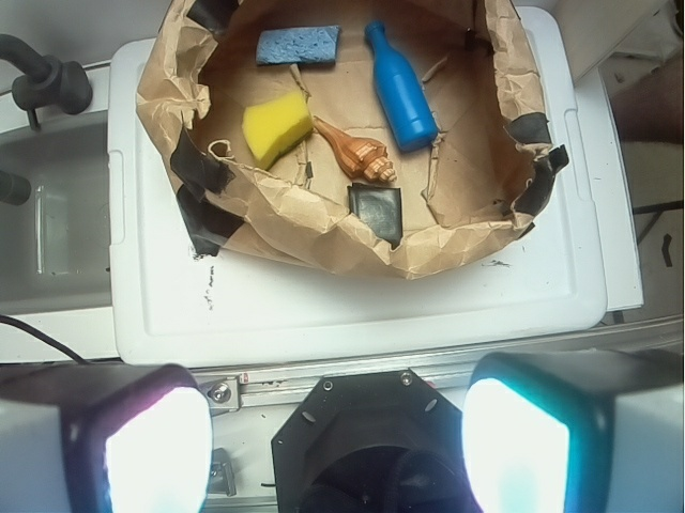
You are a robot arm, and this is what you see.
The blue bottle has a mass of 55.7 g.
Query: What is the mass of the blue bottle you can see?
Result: The blue bottle has a mass of 55.7 g.
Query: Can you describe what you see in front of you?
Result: I see an open, crumpled brown paper container patched with black tape on a white surface, holding several small objects, with a grey basin to the left and parts of my gripper at the bottom.
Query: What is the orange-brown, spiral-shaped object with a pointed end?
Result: It is a seashell.
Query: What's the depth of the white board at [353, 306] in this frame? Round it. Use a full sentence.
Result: The estimated depth of the white board at [353, 306] from the camera is 29 centimetres.
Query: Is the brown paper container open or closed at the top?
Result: It is open at the top.
